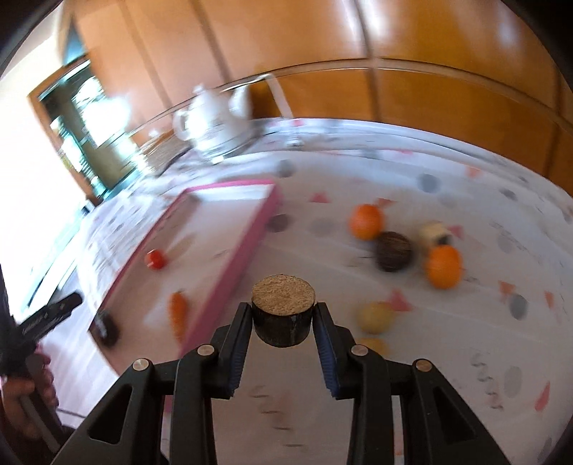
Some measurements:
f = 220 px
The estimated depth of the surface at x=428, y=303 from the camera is 0.165 m.
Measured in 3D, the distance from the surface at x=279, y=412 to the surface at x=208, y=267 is 0.182 m.
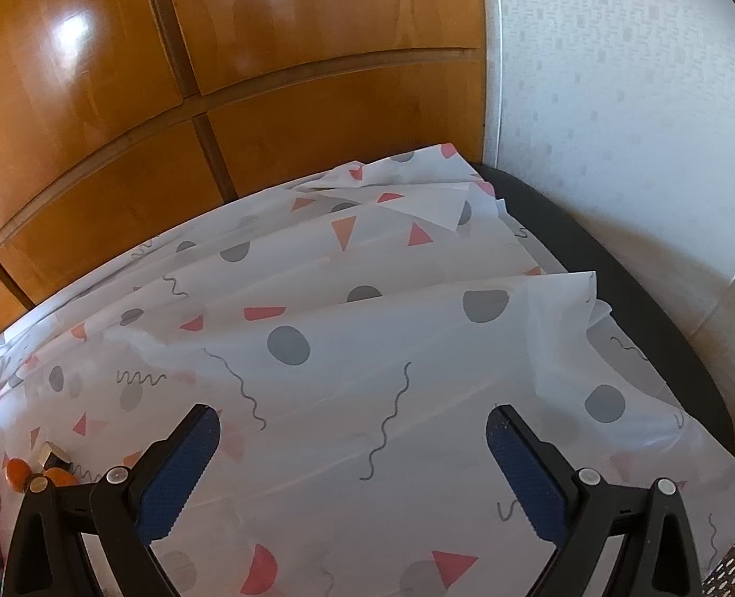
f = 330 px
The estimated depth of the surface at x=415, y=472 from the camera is 0.182 m.
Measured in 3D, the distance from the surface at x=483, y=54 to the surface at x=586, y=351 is 0.418 m.
